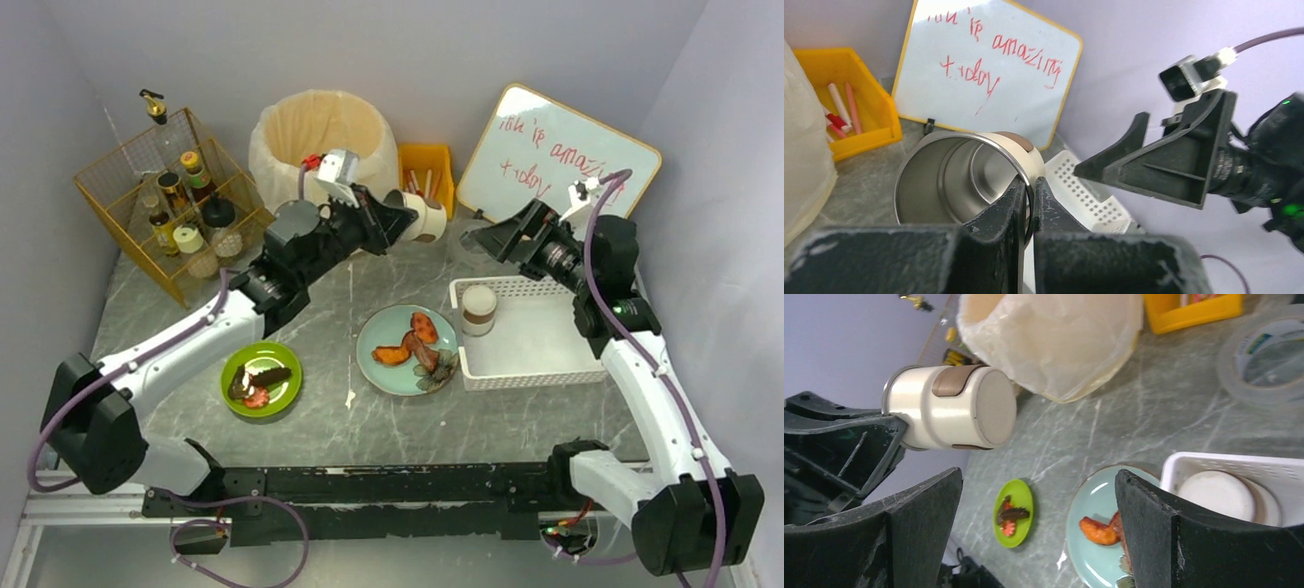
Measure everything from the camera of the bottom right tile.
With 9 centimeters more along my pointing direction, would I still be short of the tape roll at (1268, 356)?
Yes.
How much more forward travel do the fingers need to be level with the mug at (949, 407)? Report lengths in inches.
That'd be 2.3 inches.
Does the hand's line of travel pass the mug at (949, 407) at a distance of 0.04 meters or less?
No.
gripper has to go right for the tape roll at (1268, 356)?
Yes.
